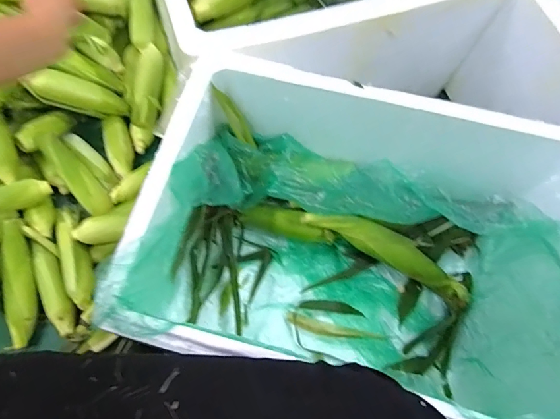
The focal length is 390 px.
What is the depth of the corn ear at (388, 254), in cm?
72.8
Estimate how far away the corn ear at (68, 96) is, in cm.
85.1
